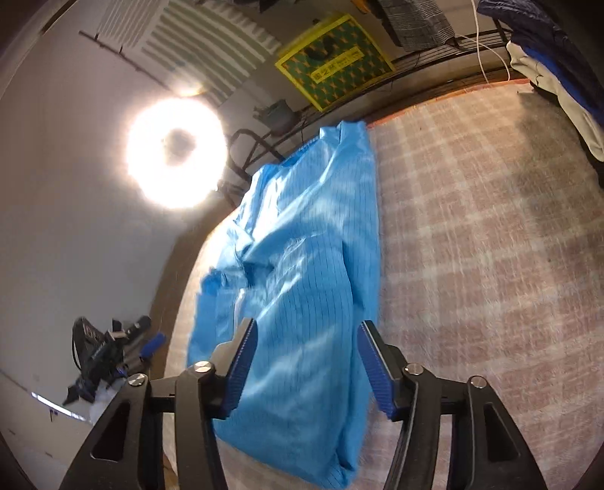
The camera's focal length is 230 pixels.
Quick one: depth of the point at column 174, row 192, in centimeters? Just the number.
55.3
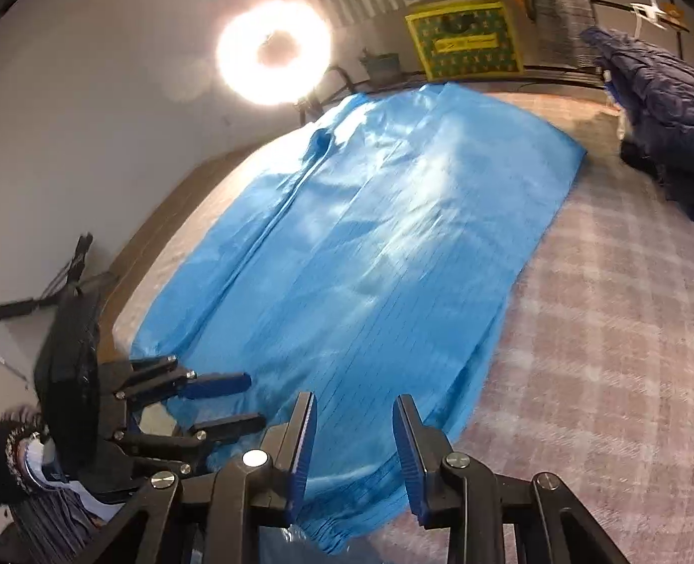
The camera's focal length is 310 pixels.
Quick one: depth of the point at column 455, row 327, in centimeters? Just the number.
17.4
